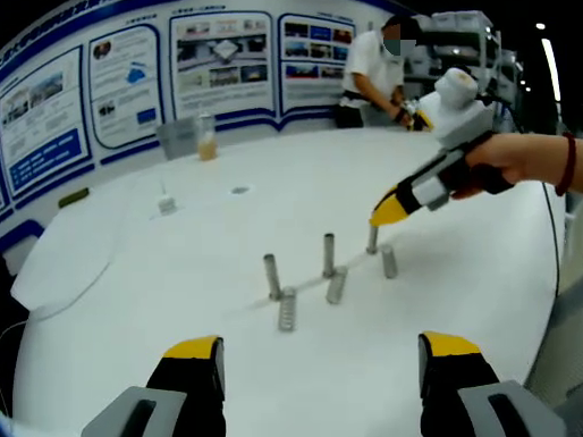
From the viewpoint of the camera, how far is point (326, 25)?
77.34 inches

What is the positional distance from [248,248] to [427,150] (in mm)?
863

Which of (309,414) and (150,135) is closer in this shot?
(309,414)

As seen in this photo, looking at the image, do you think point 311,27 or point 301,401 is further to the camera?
point 311,27

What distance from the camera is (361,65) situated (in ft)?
3.973

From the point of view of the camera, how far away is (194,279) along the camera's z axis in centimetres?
29.7

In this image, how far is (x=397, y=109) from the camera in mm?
1241

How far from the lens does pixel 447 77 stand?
0.166 metres

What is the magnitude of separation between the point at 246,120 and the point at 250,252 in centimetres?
210.1

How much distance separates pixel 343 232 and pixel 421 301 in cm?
16.9

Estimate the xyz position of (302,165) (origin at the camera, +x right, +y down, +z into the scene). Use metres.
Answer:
(0.030, -0.157, 0.696)

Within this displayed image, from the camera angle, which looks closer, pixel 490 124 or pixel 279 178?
pixel 490 124

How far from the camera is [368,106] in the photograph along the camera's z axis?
1.379 metres

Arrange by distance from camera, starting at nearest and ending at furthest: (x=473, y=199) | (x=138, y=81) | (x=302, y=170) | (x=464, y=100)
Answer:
1. (x=464, y=100)
2. (x=473, y=199)
3. (x=302, y=170)
4. (x=138, y=81)

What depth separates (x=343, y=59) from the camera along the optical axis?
7.410ft

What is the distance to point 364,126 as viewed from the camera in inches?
56.25

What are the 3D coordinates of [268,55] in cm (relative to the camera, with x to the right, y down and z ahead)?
(-26.2, -155.8, 191.4)

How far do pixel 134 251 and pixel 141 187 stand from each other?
1.317ft

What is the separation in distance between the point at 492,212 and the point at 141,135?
2337mm

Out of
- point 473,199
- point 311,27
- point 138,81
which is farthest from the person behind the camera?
point 311,27

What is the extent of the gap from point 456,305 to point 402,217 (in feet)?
0.409

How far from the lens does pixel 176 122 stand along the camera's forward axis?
1475mm

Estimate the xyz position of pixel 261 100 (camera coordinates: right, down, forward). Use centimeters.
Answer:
(-31.2, -113.8, 212.3)
